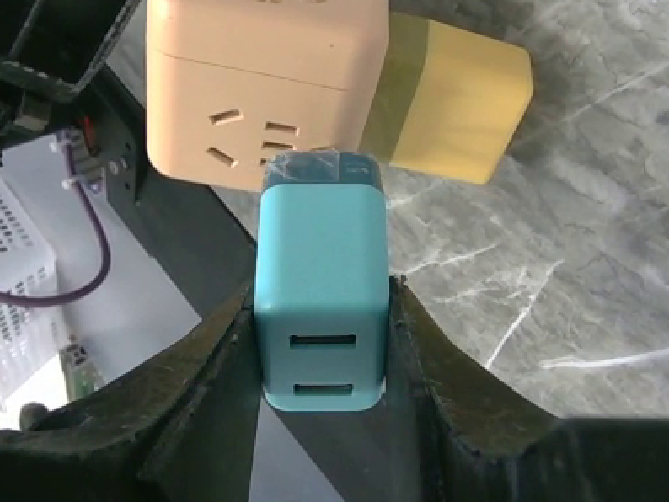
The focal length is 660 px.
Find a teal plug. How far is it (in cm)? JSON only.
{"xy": [322, 293], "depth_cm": 12.2}
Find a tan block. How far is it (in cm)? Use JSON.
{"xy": [454, 117], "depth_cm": 18.3}
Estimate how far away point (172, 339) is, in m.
0.55
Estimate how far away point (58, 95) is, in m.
0.22
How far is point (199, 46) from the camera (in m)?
0.15
